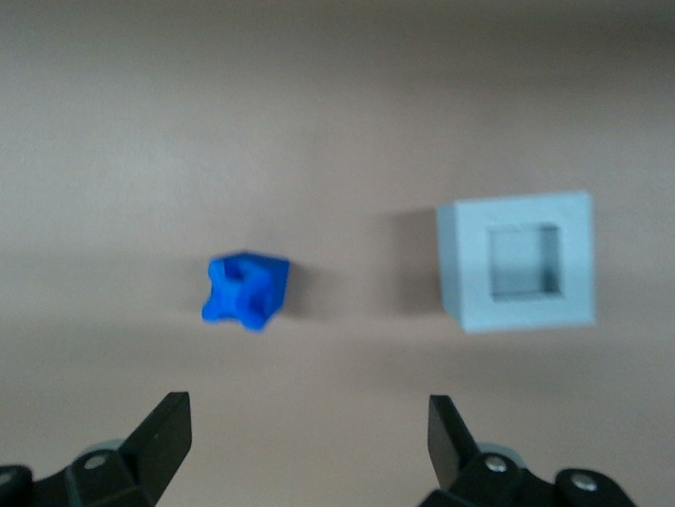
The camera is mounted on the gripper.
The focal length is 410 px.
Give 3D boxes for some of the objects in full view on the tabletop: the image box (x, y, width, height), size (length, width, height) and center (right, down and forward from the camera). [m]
- blue plastic star block: [202, 251, 88, 81], [0.048, 0.048, 0.087], [-0.068, 0.025, 0.325] m
- light blue square block: [437, 191, 158, 142], [0.096, 0.092, 0.078], [0.132, 0.004, 0.319] m

